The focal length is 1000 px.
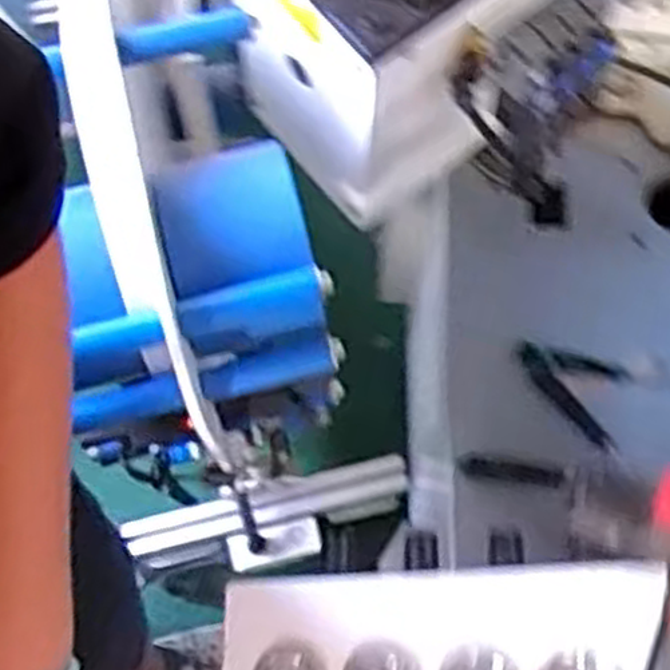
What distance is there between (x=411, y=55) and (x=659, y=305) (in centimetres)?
39.6

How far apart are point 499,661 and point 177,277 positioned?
12.34 inches

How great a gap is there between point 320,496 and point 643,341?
52.1 cm

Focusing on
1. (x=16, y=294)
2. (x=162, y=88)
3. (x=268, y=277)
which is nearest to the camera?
(x=16, y=294)

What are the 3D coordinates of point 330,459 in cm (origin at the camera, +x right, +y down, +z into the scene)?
(-0.4, 15.6, 127.2)

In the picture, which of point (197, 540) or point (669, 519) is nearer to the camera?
point (669, 519)

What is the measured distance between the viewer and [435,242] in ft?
3.725

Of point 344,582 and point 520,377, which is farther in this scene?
point 520,377

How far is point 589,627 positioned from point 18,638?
0.382 meters

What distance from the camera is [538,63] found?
63.7 cm

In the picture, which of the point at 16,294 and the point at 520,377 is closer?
the point at 16,294

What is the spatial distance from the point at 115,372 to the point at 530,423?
0.382 m

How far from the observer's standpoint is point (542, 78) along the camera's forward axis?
0.643 meters

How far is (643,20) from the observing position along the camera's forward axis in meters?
0.846

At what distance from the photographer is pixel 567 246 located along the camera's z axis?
2.961 ft

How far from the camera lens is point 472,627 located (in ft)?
2.146

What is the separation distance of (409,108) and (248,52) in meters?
0.146

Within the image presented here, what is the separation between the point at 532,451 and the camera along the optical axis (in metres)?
0.847

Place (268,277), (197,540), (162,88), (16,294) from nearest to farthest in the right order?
(16,294), (268,277), (162,88), (197,540)

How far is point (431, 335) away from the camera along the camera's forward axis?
1211mm

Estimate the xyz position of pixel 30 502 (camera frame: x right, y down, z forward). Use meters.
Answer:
(-0.115, 0.063, 0.390)

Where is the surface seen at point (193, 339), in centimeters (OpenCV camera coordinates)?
(-8.5, 0.2, 60.8)

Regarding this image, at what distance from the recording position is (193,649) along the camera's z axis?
1.315 meters
